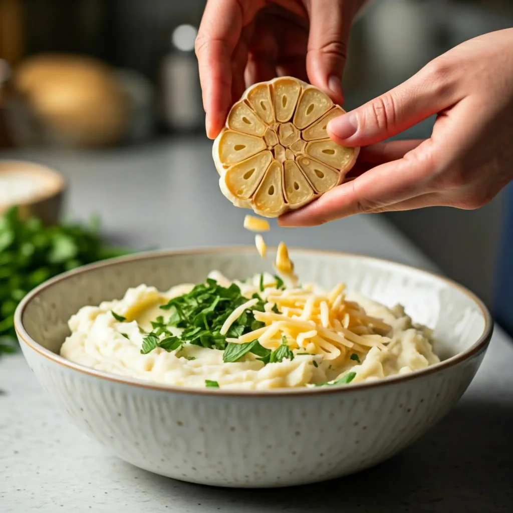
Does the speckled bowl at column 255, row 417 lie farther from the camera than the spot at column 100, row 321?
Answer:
No
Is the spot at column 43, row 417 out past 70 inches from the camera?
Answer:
No
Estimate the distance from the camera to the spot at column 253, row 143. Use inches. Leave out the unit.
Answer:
27.5
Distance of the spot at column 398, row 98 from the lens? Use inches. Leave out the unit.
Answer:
25.3
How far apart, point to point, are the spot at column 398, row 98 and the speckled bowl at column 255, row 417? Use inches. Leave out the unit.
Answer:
7.9
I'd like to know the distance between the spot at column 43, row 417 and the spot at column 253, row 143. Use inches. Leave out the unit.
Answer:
8.8
